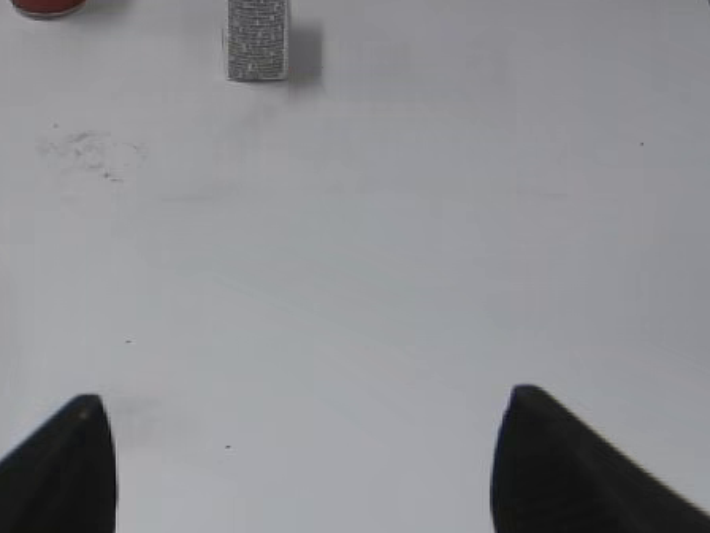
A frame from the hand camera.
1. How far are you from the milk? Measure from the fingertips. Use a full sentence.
From the end effector fingertips to the milk it is 411 millimetres.
